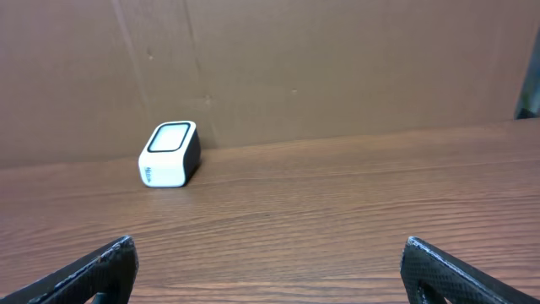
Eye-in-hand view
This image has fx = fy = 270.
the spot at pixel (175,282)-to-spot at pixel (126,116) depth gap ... 12.9 inches.
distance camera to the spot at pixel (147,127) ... 25.8 inches.
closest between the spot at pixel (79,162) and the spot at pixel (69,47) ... The spot at pixel (69,47).
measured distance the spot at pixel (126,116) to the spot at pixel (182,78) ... 6.8 inches.
